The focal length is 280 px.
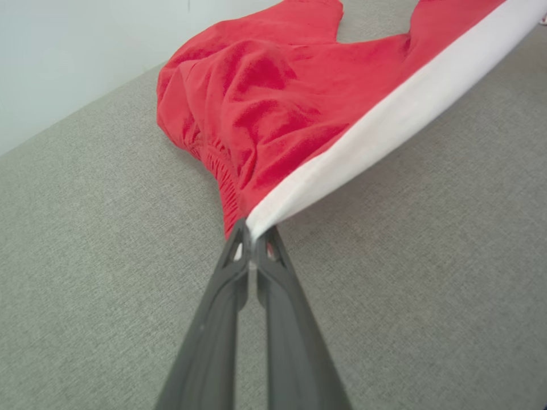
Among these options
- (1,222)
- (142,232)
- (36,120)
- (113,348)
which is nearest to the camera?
(113,348)

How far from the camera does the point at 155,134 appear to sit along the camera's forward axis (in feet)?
0.797

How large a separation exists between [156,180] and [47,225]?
0.094 meters

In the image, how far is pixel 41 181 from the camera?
231 mm

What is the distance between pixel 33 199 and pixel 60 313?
11.8 centimetres

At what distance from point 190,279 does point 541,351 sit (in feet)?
0.649

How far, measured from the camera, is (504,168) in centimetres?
20.4

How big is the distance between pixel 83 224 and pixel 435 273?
24.1cm

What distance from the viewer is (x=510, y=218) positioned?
188 mm

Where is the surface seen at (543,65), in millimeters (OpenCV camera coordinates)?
(248, -128, 257)

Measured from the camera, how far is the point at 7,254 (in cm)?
19.1

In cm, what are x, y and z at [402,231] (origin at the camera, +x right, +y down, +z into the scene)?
(8.1, 1.7, 18.2)

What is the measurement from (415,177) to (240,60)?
0.144 metres

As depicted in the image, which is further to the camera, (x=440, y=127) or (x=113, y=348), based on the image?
(x=440, y=127)

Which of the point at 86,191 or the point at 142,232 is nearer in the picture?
the point at 142,232

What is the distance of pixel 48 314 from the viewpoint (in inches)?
6.46

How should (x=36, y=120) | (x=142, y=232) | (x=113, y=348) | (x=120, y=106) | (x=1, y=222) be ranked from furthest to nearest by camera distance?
(x=36, y=120) → (x=120, y=106) → (x=1, y=222) → (x=142, y=232) → (x=113, y=348)

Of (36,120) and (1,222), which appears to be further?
(36,120)

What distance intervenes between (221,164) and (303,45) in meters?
0.145

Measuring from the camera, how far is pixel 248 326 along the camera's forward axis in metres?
0.156

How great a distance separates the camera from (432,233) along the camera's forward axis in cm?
18.2

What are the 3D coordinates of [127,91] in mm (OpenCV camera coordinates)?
(-172, -134, 306)

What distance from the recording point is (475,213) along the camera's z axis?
0.189m
